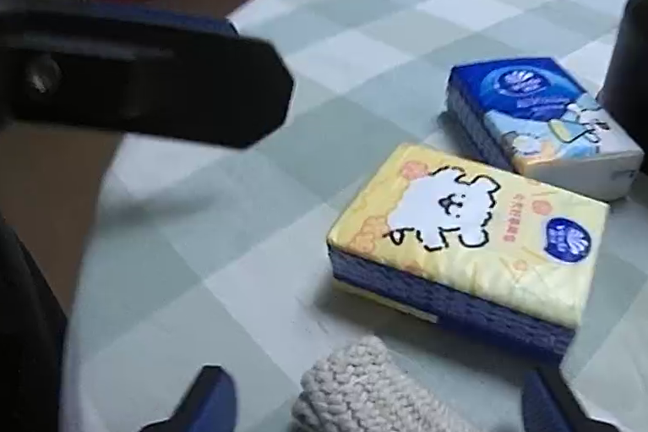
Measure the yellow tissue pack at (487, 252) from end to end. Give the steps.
Actual size ≈ 7.1 cm
Edge pixels: (350, 205), (589, 287)
Size in pixels = √((589 - 350)² + (287 - 205)²) = 253 px
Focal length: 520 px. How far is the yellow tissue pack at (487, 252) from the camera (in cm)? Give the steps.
Distance = focal length × actual size / size in pixels = 520 × 7.1 / 253 = 14.6 cm
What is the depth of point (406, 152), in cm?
16.9
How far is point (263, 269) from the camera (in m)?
0.17
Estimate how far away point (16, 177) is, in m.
1.09
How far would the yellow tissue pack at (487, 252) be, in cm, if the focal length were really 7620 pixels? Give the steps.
Distance = focal length × actual size / size in pixels = 7620 × 7.1 / 253 = 213.8 cm
